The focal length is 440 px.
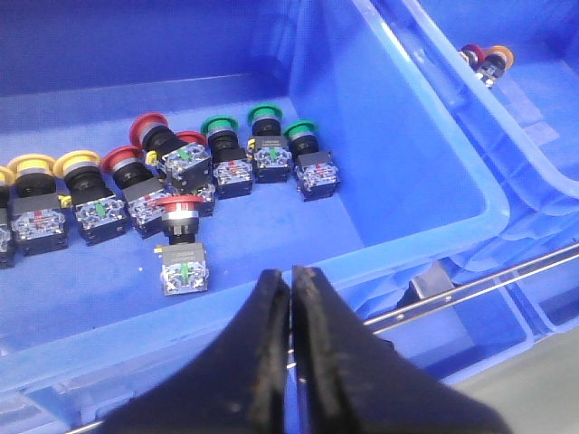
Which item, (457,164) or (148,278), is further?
(148,278)

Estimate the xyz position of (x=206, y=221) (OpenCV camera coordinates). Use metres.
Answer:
(-0.077, 0.022, 0.411)

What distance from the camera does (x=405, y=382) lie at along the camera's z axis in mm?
67

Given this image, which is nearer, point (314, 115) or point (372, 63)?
point (372, 63)

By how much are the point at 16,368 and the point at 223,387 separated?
155 millimetres

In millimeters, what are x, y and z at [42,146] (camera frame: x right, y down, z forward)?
(-230, -46, 415)

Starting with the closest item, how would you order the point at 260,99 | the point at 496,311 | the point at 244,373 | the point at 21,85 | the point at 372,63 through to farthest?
the point at 244,373, the point at 372,63, the point at 21,85, the point at 260,99, the point at 496,311

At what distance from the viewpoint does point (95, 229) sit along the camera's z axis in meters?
0.361

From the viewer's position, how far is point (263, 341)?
84 mm

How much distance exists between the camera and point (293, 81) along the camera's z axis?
1.637 ft

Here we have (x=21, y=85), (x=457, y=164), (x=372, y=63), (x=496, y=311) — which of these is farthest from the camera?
(x=496, y=311)

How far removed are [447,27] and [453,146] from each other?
36.3 centimetres

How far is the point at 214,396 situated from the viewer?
62 millimetres

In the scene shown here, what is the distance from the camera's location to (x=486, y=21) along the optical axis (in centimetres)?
61.5

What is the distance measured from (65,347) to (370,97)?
0.288 m

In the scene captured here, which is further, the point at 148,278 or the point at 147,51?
the point at 147,51

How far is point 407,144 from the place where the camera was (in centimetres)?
34.2

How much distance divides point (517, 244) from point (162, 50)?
15.17 inches

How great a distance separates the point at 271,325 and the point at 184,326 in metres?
0.118

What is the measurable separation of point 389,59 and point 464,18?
32.0 cm

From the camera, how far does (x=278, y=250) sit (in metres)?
0.410

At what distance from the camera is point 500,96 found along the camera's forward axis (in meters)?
0.622

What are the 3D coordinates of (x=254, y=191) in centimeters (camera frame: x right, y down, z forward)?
(-3.5, -0.6, 43.9)
